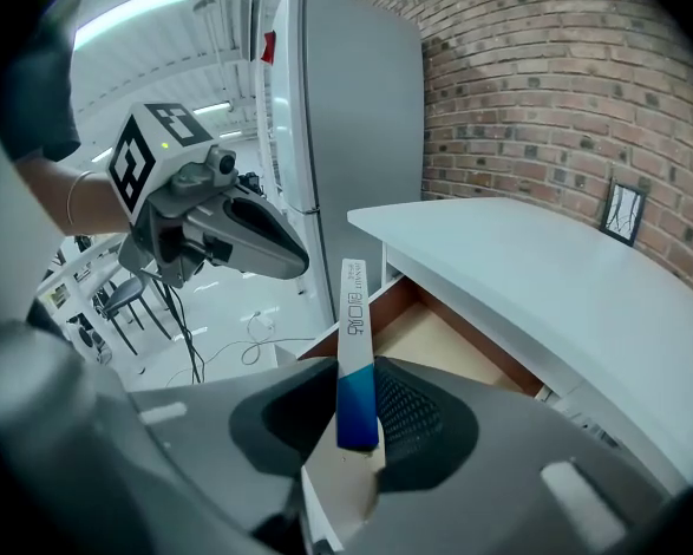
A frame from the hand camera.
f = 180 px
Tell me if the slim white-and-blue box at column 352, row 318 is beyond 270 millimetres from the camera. nope
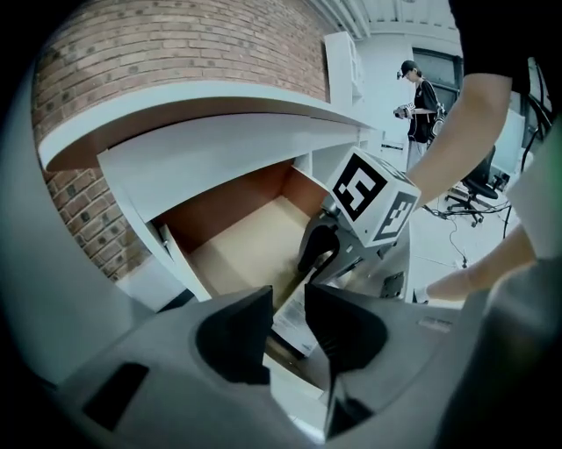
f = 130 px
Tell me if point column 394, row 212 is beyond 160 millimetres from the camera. nope
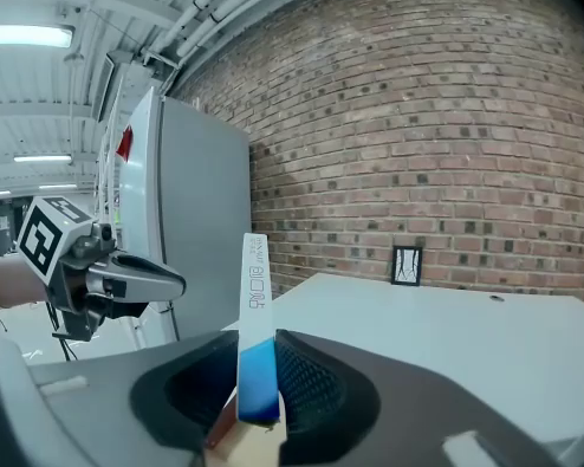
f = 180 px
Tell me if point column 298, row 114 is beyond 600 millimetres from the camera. yep
